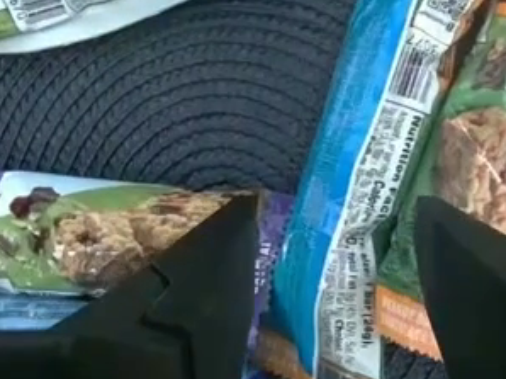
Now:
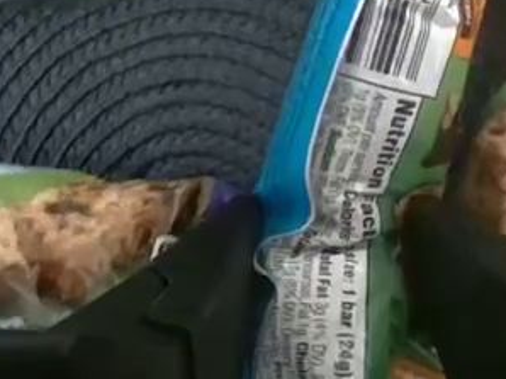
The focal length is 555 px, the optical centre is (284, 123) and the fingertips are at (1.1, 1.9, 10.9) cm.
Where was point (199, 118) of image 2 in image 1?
[225, 140]
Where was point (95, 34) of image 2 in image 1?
[148, 79]
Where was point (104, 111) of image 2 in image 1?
[155, 135]
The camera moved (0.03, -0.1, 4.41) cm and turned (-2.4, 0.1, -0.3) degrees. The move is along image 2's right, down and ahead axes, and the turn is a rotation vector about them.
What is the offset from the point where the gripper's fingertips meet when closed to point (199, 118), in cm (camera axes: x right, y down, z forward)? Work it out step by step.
Same point in image 1: (225, 140)
Lens distortion: small
Without the rotation = (225, 140) rotated by (2.4, -0.1, 0.3) degrees = (224, 116)
Shift in x = 224 - 199 = 25 px
Pixels from centre = 224 - 284 = -60 px
Depth = (focal length · move right - pixels from centre · move ahead) / shift = (555 · 0.03 - (-60) · 4.41) / 25 = (16.65 - (-264.6)) / 25 = 281.25 / 25 = 11.2 cm
Right of the camera = (x - centre x) · depth / focal length = (199 - 284) · 11.2 / 555 = -1.7 cm
Down from the camera = (y - centre y) · depth / focal length = (118 - 123) · 11.2 / 555 = -0.1 cm
Offset = (right, down, depth) - fingertips = (-1.7, -0.1, 11.2) - (1.1, 1.9, 10.9) = (-2.8, -2.0, 0.3) cm
Is that point where the fingertips would close? maybe
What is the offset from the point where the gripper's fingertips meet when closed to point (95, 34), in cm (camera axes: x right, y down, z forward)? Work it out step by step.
Same point in image 1: (148, 79)
Lens distortion: small
Without the rotation = (148, 79) rotated by (2.4, -0.1, 0.3) degrees = (147, 55)
Shift in x = 147 - 95 = 52 px
Pixels from centre = 147 - 284 = -137 px
Depth = (focal length · move right - pixels from centre · move ahead) / shift = (555 · 0.03 - (-137) · 4.41) / 52 = (16.65 - (-604.17)) / 52 = 620.82 / 52 = 11.9 cm
Right of the camera = (x - centre x) · depth / focal length = (95 - 284) · 11.9 / 555 = -4.1 cm
Down from the camera = (y - centre y) · depth / focal length = (34 - 123) · 11.9 / 555 = -1.9 cm
Offset = (right, down, depth) - fingertips = (-4.1, -1.9, 11.9) - (1.1, 1.9, 10.9) = (-5.2, -3.8, 1.0) cm
Is that point where the fingertips would close? no
